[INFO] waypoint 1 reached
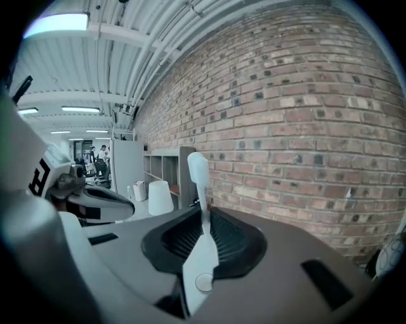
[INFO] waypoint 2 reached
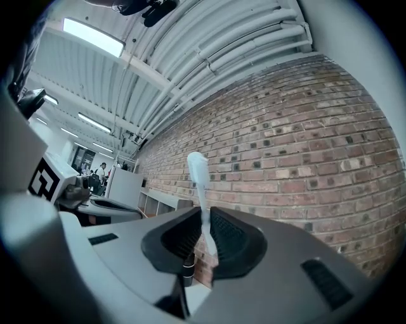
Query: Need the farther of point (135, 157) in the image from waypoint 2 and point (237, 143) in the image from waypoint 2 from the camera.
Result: point (135, 157) in the image from waypoint 2
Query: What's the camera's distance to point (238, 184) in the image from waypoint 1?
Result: ~18.8 inches
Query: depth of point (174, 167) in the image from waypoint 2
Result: ~39.9 inches
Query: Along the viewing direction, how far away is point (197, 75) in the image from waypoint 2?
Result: ~32.9 inches
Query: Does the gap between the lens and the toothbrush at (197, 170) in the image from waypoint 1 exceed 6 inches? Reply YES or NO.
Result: NO
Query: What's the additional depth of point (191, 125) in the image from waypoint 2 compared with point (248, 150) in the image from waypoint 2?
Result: ~22.5 inches
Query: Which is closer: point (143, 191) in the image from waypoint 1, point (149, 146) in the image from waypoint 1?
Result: point (143, 191) in the image from waypoint 1
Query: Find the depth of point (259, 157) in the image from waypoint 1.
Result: ~15.9 inches
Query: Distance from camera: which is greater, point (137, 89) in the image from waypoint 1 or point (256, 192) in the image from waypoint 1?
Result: point (137, 89) in the image from waypoint 1
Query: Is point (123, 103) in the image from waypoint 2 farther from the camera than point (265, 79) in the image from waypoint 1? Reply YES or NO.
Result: YES
